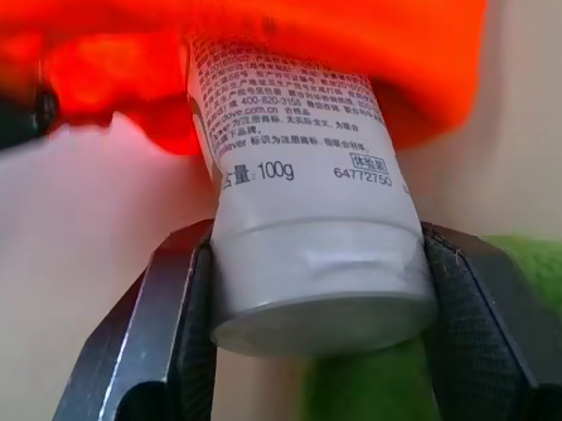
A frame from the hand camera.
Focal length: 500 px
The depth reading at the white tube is 8 centimeters.
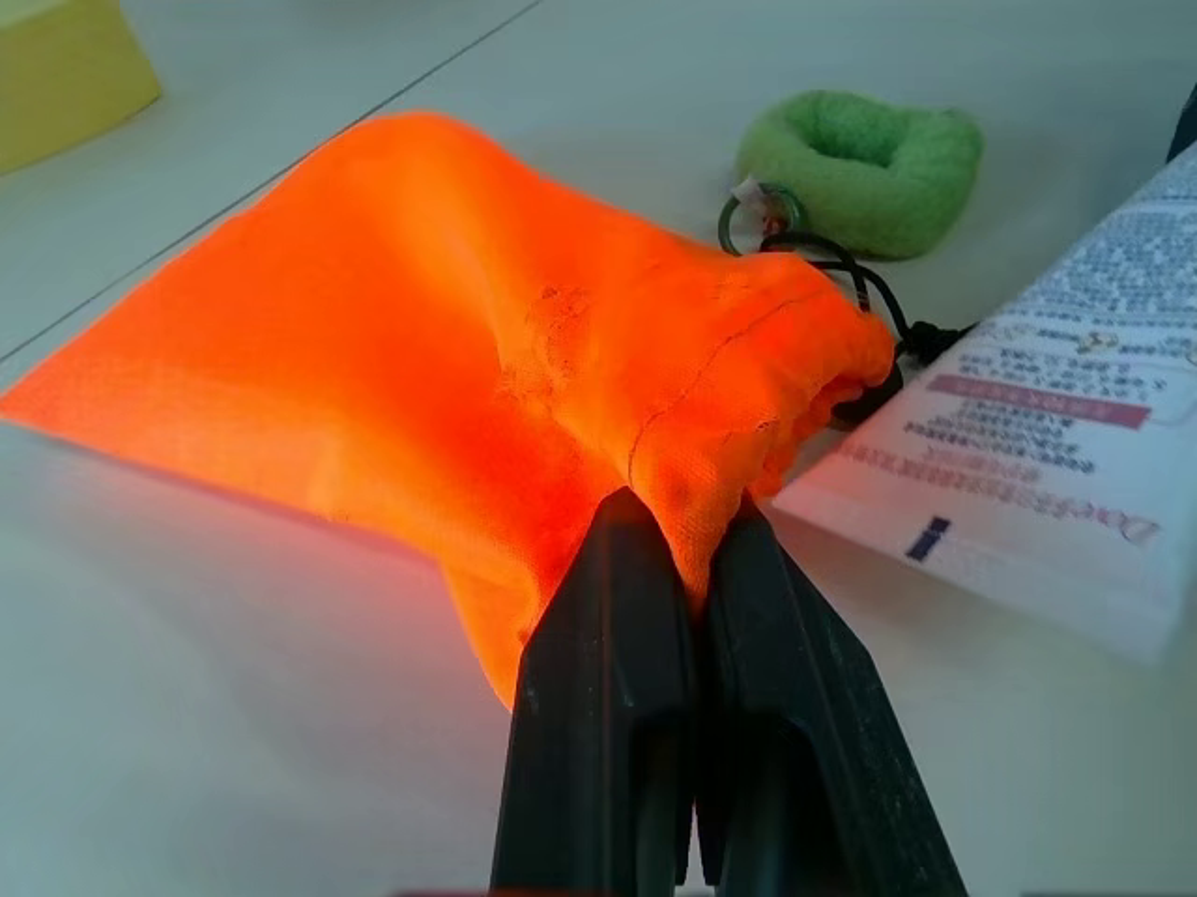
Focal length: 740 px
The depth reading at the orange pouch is 13 centimeters.
